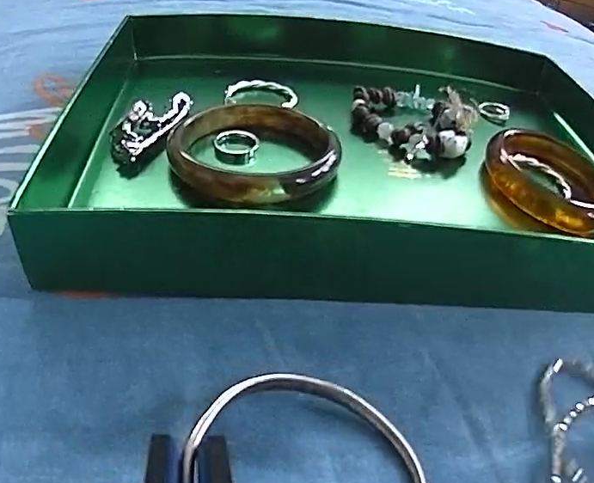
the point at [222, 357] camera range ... 16.0 centimeters.
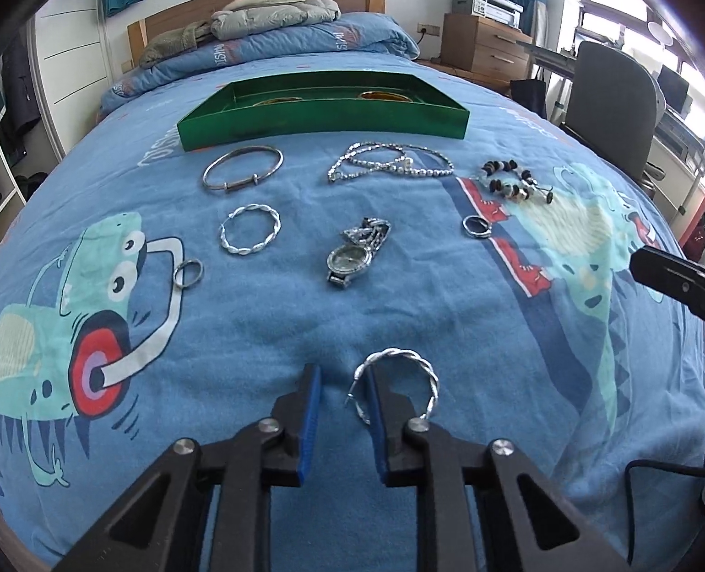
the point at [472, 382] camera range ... 11.5 centimeters.
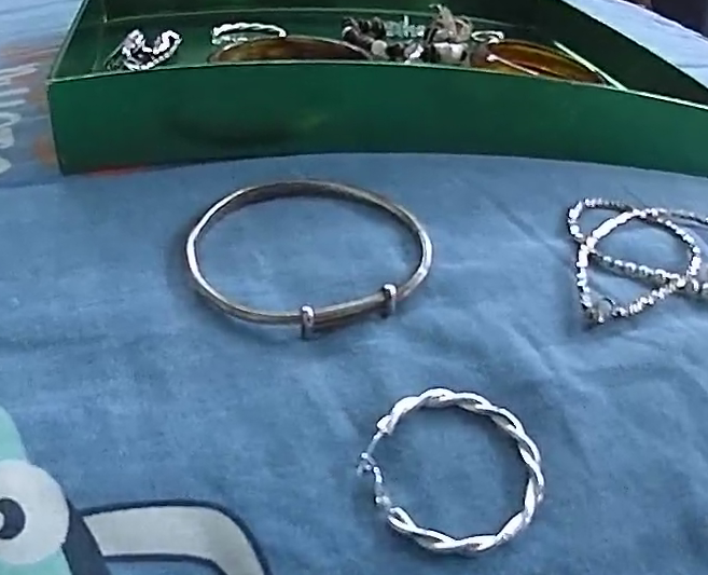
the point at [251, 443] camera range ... 13.9 centimeters.
